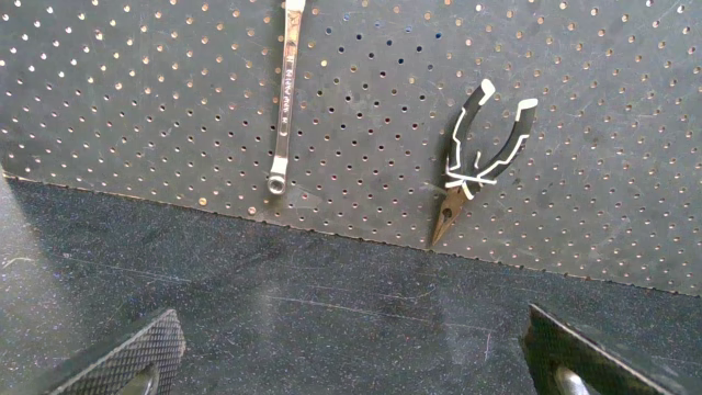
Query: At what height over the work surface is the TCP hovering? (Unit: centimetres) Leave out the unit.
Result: 14.9
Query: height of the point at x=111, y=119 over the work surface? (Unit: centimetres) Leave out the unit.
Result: 8.4
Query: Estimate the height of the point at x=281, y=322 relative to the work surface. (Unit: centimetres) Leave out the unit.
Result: 0.0
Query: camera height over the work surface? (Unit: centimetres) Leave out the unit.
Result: 22.8
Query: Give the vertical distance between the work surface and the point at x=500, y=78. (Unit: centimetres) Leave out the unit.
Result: 18.4
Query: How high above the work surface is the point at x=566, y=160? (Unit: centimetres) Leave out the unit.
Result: 12.5
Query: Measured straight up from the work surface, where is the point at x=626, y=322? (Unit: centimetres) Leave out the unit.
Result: 0.0
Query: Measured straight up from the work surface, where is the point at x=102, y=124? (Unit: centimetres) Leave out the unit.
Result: 7.7
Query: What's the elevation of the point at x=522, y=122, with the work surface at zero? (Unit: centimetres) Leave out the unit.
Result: 16.3
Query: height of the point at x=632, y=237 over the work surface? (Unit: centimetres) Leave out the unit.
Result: 6.0
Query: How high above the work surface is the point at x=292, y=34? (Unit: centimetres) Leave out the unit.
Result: 18.9
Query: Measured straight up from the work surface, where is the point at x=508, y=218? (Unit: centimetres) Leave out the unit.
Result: 5.6
